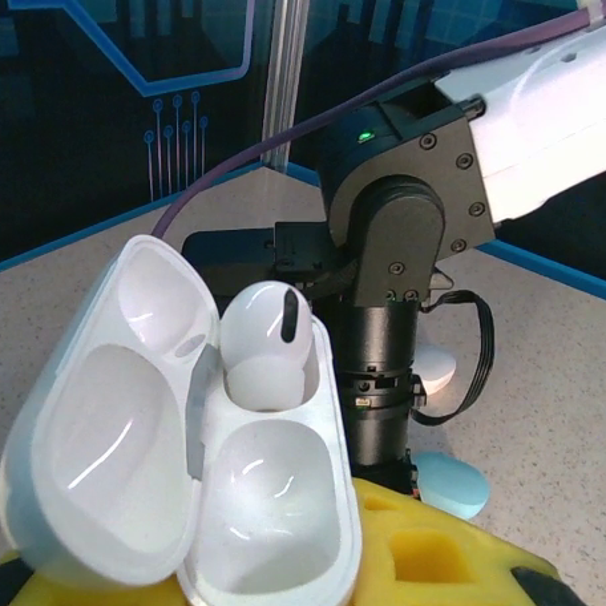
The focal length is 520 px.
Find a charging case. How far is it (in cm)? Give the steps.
Pixel: (138, 479)
Opposite edges: (40, 376), (360, 539)
Apparent size = sqrt((360 - 40)**2 + (539 - 376)**2) = 359 px
Physical size ~ 4.0 cm
Distance from the camera = focal length * physical size / apparent size = 520 * 4.0 / 359 = 5.8 cm
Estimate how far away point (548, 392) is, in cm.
50.4
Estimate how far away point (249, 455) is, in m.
0.069
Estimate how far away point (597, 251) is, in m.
0.704
